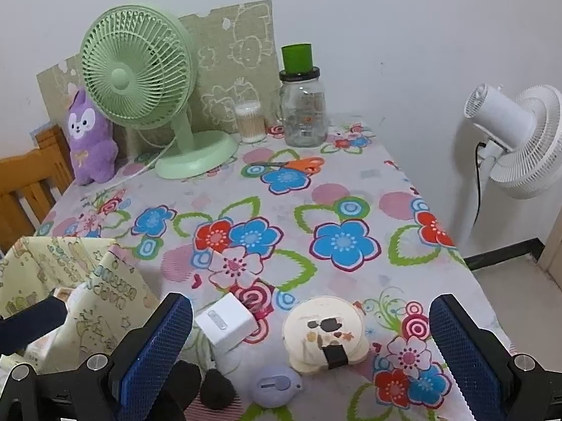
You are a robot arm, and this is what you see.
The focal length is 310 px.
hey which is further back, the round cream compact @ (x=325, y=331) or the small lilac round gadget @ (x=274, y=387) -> The round cream compact.
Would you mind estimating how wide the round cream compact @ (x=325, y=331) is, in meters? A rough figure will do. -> ~0.07 meters.
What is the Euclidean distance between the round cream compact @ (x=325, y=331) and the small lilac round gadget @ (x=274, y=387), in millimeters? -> ~68 millimeters.
